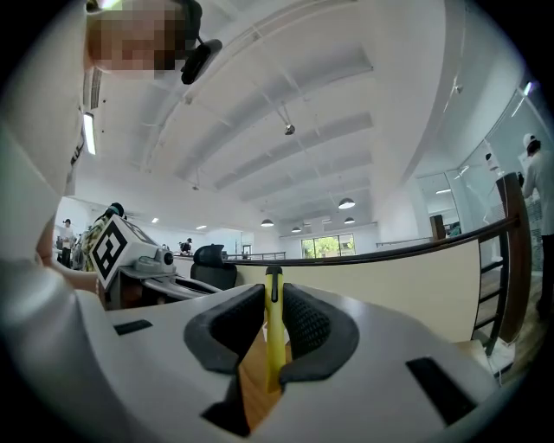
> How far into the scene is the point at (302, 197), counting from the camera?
5.29 m.
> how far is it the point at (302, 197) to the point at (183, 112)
4.69 m.
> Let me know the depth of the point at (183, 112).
1.68 m.
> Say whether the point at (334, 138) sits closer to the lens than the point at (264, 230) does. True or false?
True.
